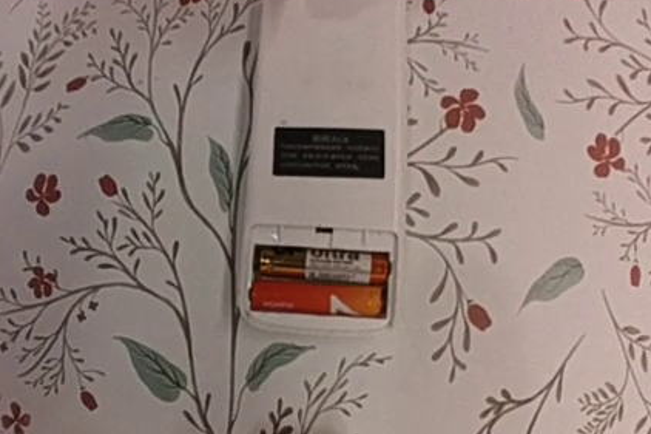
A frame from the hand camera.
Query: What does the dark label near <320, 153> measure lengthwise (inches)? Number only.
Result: 1.4
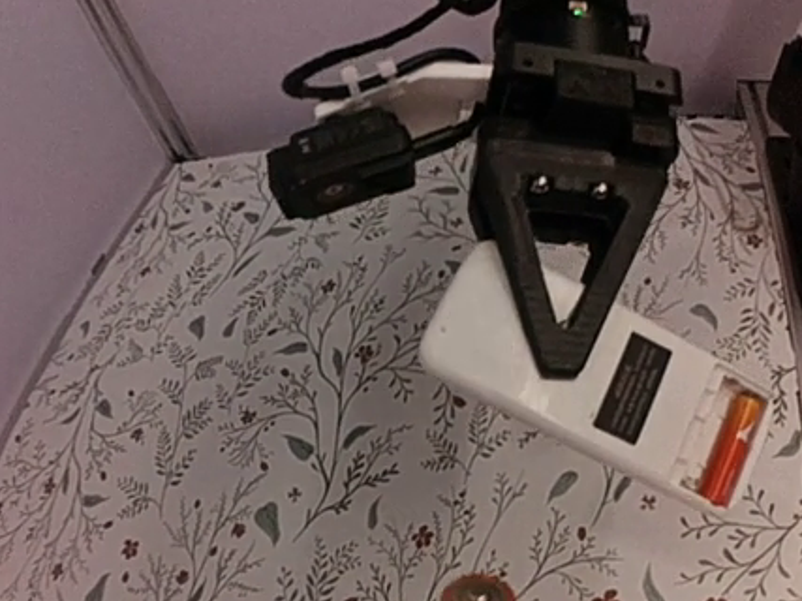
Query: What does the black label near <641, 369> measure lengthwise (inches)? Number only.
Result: 1.4
